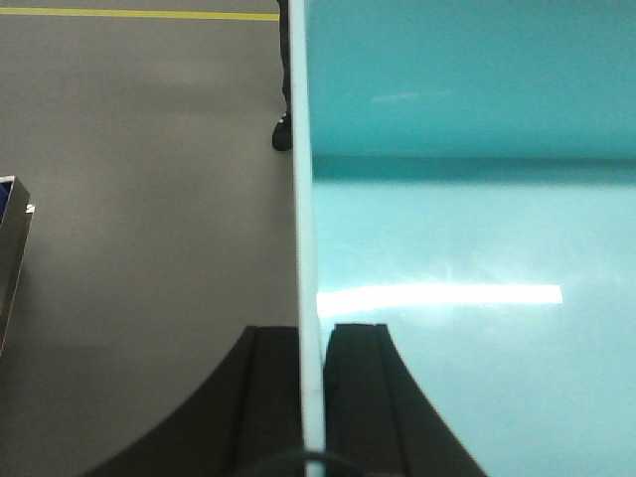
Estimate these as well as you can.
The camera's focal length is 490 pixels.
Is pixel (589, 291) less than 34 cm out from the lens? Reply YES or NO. YES.
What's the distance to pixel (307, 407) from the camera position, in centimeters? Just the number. 8.4
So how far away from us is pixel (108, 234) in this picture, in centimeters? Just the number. 149.8
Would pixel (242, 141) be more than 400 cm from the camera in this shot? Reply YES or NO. NO.
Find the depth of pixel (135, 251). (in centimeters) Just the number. 144.6
